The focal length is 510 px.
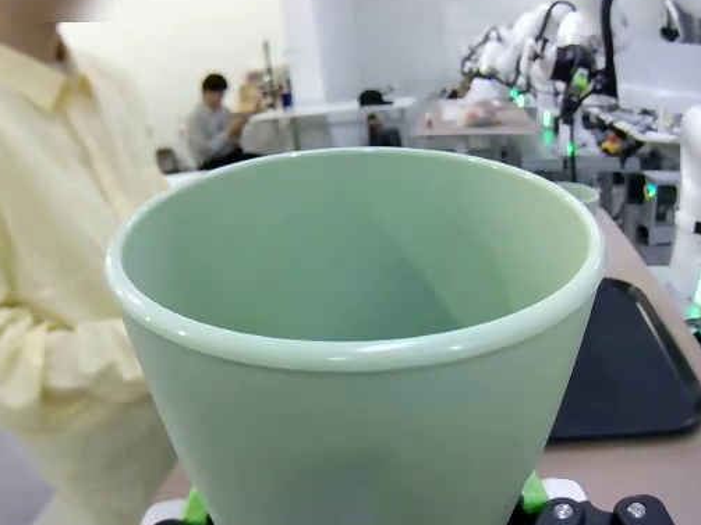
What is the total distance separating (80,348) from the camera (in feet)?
1.731

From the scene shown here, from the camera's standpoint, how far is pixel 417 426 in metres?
0.062

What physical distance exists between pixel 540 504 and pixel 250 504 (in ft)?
0.215

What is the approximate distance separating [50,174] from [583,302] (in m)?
0.608

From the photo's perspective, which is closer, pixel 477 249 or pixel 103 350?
pixel 477 249

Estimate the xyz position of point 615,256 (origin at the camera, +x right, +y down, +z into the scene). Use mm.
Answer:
(456, -12, 798)

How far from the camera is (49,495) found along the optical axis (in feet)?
4.615

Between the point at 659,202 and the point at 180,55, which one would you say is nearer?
the point at 659,202

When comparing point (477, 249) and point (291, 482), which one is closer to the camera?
point (291, 482)

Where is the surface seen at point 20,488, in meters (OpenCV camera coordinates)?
(-1.171, 0.805, 1.420)

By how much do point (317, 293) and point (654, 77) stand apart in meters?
2.562

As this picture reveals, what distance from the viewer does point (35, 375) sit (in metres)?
0.490

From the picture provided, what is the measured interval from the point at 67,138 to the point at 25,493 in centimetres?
150.1

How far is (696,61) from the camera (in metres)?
1.786

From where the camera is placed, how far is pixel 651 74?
80.34 inches

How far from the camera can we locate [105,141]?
626mm

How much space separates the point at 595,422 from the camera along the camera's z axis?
457 millimetres
